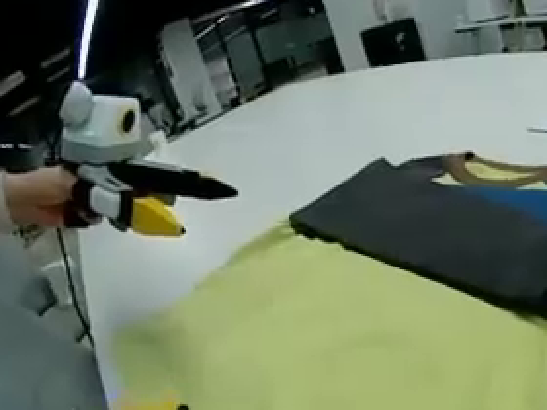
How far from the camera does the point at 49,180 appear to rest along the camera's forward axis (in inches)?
14.79

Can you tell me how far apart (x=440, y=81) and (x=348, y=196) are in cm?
59.6

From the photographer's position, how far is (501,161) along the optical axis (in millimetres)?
401

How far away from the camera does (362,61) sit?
3.15 metres

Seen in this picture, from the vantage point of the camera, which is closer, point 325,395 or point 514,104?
point 325,395

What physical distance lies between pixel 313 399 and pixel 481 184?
0.846ft

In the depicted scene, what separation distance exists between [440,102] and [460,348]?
1.961 feet

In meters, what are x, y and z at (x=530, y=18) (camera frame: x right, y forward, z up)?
(1.413, 1.896, 1.144)

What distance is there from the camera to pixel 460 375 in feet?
0.62

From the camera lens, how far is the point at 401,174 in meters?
0.42

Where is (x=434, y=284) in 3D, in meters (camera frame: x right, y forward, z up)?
(0.109, 0.263, -0.055)

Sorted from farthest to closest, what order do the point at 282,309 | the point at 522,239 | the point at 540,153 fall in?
the point at 540,153
the point at 282,309
the point at 522,239

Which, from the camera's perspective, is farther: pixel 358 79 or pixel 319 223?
pixel 358 79

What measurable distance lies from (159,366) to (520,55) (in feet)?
3.38

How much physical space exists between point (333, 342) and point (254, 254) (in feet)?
0.59

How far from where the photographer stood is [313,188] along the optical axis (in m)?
0.54

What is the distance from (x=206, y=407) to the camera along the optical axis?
10.54 inches

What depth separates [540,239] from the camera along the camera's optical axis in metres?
0.23

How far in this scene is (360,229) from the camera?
0.36m

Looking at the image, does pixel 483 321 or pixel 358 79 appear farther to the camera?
pixel 358 79

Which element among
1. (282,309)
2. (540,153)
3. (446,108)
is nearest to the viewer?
(282,309)

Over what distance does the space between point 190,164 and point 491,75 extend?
0.76m

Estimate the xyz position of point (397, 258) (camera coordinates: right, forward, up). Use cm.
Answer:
(9.4, 30.2, -4.1)
